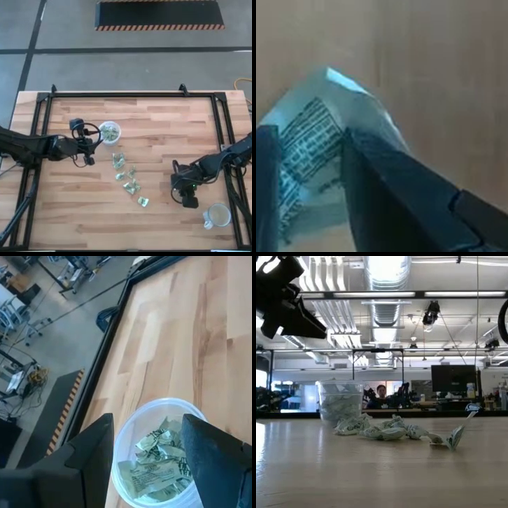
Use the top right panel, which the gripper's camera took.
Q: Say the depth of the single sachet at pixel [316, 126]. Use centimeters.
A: 10.7 cm
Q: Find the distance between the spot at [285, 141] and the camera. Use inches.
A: 4.2 in
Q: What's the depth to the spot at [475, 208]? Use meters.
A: 0.075 m
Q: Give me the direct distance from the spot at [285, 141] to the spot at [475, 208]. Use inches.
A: 1.8 in
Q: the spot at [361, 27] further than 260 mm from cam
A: no
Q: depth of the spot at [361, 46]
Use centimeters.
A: 10.5 cm
